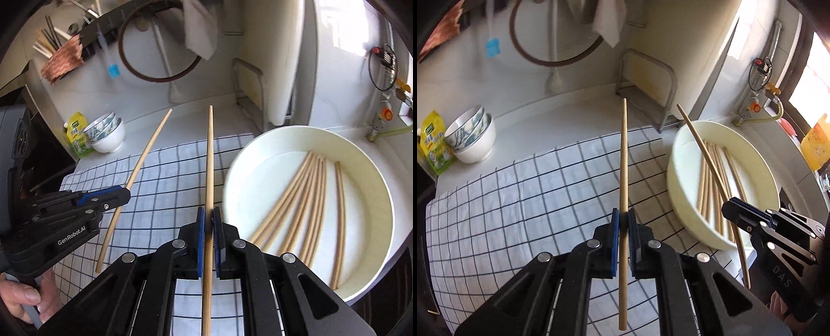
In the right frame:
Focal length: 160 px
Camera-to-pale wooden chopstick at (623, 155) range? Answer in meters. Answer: 0.147 m.
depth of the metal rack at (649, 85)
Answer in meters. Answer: 0.341 m.
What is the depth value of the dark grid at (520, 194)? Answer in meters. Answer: 0.248 m.
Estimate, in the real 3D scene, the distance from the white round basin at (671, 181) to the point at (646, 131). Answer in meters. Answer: 0.143 m.
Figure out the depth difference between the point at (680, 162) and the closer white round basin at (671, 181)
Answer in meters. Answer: 0.057 m.
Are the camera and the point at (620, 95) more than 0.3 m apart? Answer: Yes.
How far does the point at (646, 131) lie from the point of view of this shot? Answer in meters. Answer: 0.339 m.
